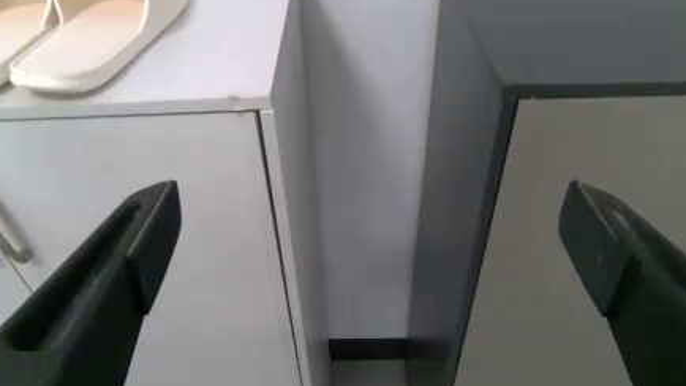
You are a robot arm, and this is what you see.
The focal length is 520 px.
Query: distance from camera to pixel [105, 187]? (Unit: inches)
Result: 18.4 inches
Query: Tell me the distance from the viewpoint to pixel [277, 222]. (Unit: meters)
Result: 0.502 meters
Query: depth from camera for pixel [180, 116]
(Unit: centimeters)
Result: 41.6 centimeters
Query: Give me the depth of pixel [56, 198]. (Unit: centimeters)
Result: 47.7 centimeters
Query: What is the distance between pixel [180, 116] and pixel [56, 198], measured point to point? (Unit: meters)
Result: 0.165 meters
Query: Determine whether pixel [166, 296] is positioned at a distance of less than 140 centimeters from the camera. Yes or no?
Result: yes
